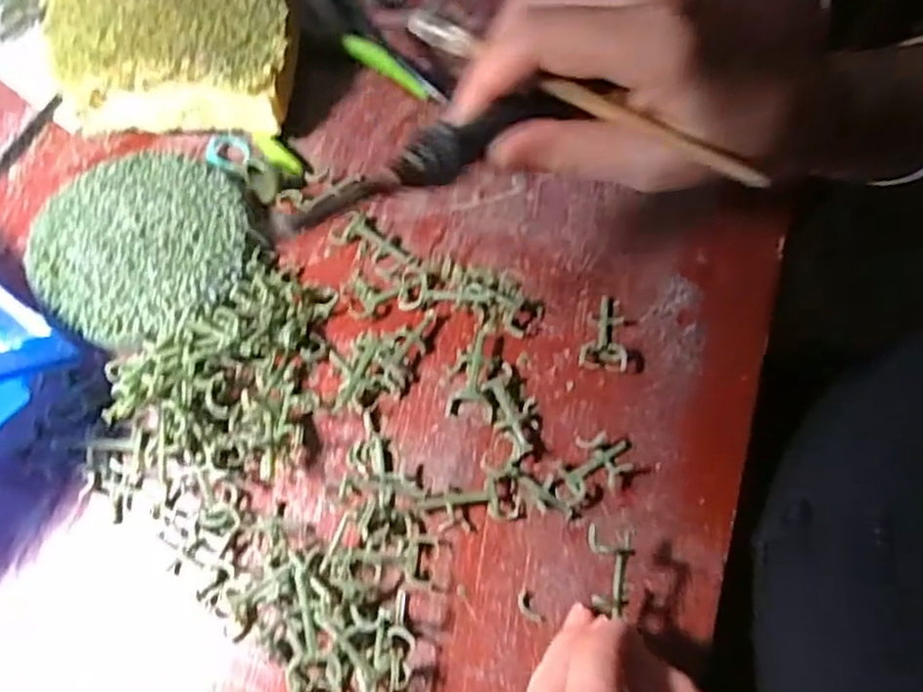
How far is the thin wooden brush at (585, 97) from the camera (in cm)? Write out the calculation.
Edges: (407, 17), (761, 186)
Actual size parallel to the image plane ~ 14.3 cm
Size in the image = sqrt((761 - 407)**2 + (186 - 17)**2) = 392 px
Focal length ~ 690 px
Distance = focal length * actual size / size in the image = 690 * 14.3 / 392 = 25.2 cm
